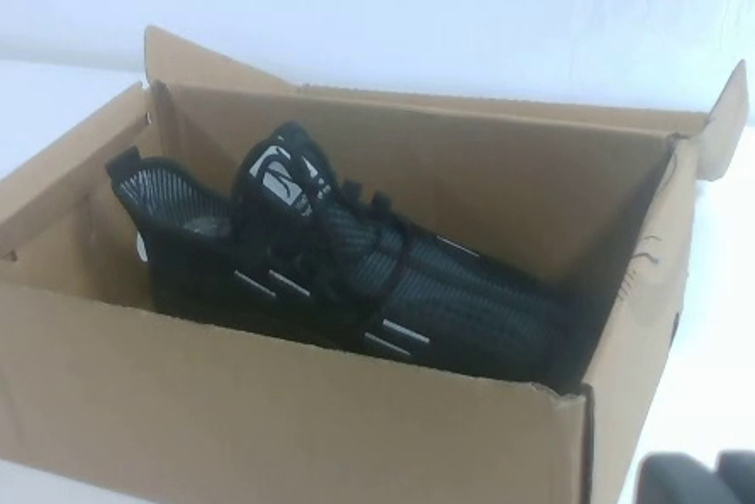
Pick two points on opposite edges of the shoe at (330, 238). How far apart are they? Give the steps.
Real size ≈ 22.9 cm
Opposite edges: (117, 196), (534, 280)
Size in the image = sqrt((534 - 117)^2 + (280 - 196)^2) = 425 px
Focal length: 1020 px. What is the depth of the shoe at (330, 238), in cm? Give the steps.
Depth = focal length * real size / size in the image = 1020 * 22.9 / 425 = 55.0 cm
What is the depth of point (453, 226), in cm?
59.3
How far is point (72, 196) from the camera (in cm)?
56.2
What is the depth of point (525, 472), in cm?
38.2
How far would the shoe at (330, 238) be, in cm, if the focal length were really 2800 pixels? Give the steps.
Depth = focal length * real size / size in the image = 2800 * 22.9 / 425 = 150.9 cm
